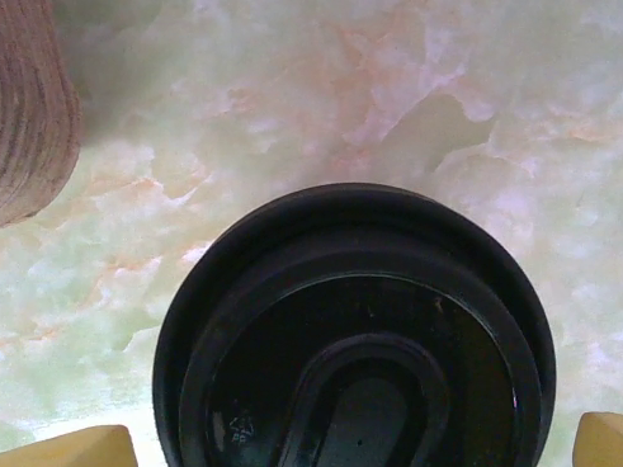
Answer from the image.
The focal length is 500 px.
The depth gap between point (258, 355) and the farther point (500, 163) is 11.7 cm.
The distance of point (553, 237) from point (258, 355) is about 16.9 cm.
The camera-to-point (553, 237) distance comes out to 21.2 cm.
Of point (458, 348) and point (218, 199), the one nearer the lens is point (458, 348).
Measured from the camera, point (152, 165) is 21.1 cm away.
